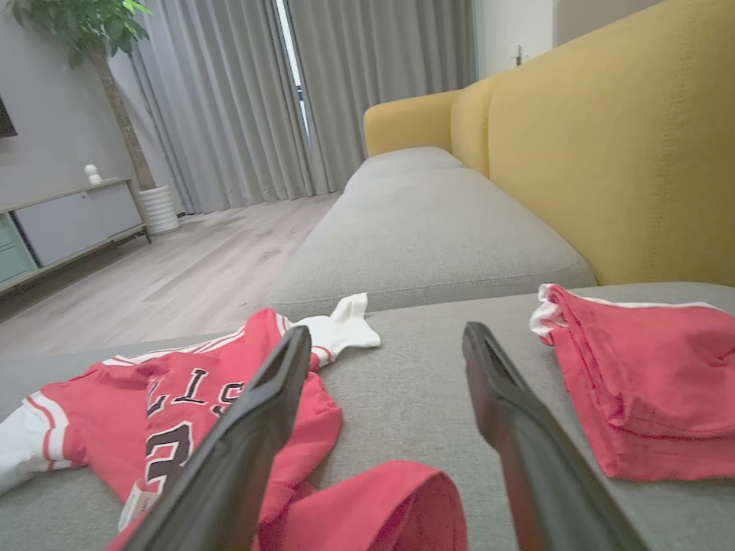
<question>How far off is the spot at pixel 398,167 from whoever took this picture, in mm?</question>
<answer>Looks like 1770 mm.</answer>
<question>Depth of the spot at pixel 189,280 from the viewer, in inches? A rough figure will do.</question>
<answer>Depth: 76 in.</answer>
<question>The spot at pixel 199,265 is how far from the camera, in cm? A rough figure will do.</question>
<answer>About 213 cm from the camera.</answer>
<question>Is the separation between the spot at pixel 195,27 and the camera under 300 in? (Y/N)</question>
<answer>Y</answer>
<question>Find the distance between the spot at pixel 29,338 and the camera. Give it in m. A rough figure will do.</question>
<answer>1.58 m from the camera.</answer>
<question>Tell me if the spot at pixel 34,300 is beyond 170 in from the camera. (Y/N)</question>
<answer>N</answer>
